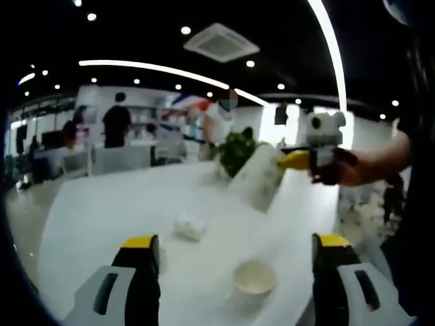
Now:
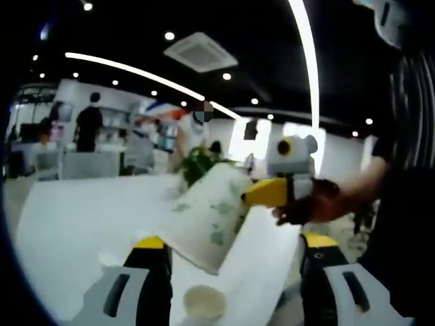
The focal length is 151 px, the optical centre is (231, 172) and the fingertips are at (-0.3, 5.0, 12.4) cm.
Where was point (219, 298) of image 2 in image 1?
[270, 271]
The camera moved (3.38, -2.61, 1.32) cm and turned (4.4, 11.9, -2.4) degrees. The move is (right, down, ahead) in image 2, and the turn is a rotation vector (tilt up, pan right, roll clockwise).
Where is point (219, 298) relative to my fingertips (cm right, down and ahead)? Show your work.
Match in image 1: (270, 271)
Lens distortion: too large to triangulate
Depth by eye ≈ 19.1 cm
Right of the camera ≈ -2.2 cm
Down from the camera ≈ 21.9 cm
From the fingertips = (right, down, depth) − fingertips = (-2.2, 21.9, 19.1) − (-0.3, 5.0, 12.4) = (-1.9, 16.9, 6.7) cm
Would the fingertips close on that exact spot? no
